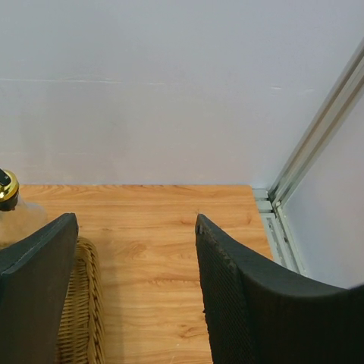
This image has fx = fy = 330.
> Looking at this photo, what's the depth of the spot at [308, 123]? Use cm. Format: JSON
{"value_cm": 57.9}
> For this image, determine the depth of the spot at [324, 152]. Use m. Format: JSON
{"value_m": 0.584}
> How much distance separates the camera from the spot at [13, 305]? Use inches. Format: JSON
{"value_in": 3.0}
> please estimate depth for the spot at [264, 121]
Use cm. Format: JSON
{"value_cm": 56.3}
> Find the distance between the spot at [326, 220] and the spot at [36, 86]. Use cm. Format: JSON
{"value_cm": 51.4}
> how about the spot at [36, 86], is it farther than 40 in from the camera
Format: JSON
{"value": false}
